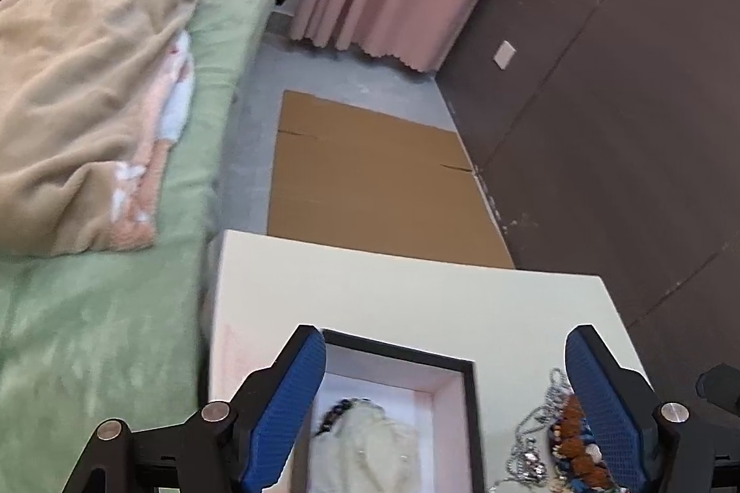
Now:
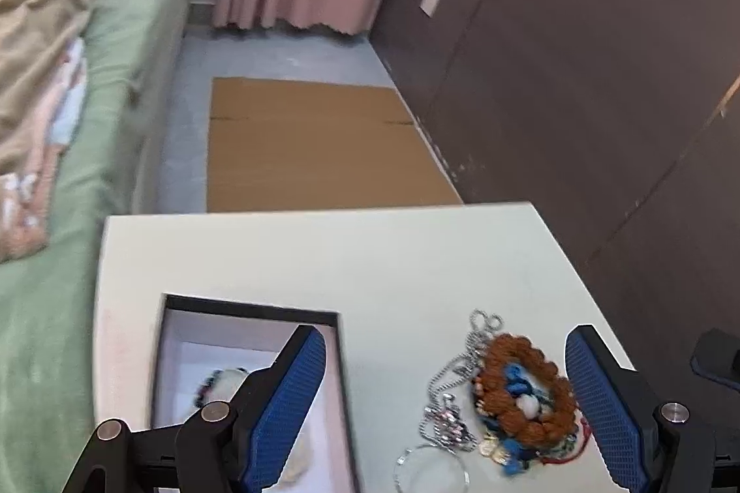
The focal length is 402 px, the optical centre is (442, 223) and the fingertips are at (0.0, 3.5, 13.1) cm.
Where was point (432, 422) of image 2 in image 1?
[517, 460]
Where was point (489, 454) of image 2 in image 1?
[557, 490]
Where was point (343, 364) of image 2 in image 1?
[475, 409]
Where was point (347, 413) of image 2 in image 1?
[479, 448]
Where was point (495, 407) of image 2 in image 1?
[570, 451]
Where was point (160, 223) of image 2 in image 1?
[270, 244]
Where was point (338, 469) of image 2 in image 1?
out of view
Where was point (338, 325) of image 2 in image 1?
[473, 373]
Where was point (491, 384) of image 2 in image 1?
[570, 432]
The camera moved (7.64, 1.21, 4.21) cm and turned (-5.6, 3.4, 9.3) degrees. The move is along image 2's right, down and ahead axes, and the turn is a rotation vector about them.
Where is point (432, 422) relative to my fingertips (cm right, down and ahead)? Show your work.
Same point in image 1: (517, 460)
Lens distortion: too large to triangulate
Depth by eye ≈ 25.2 cm
Right of the camera ≈ -0.7 cm
Down from the camera ≈ 13.7 cm
Offset = (right, down, depth) − fingertips = (-0.7, 13.7, 25.2) − (0.0, 3.5, 13.1) = (-0.7, 10.2, 12.1) cm
Would the fingertips close on that exact spot? no
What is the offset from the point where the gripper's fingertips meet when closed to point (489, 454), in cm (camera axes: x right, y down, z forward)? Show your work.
Same point in image 1: (557, 490)
Lens distortion: too large to triangulate
Depth by eye ≈ 24.7 cm
Right of the camera ≈ 3.2 cm
Down from the camera ≈ 16.2 cm
Offset = (right, down, depth) − fingertips = (3.2, 16.2, 24.7) − (0.0, 3.5, 13.1) = (3.2, 12.7, 11.6) cm
Would the fingertips close on that exact spot? no
